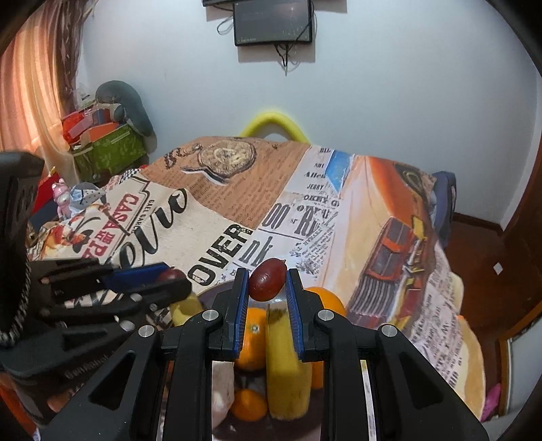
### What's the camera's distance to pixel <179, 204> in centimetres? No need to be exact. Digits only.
34

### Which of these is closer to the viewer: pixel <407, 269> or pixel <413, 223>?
pixel <407, 269>

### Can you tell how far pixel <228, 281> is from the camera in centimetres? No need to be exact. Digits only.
24

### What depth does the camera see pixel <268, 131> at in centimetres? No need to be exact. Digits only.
113

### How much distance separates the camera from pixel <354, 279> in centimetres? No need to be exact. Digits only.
25

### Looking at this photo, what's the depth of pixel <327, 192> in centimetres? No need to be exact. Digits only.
36

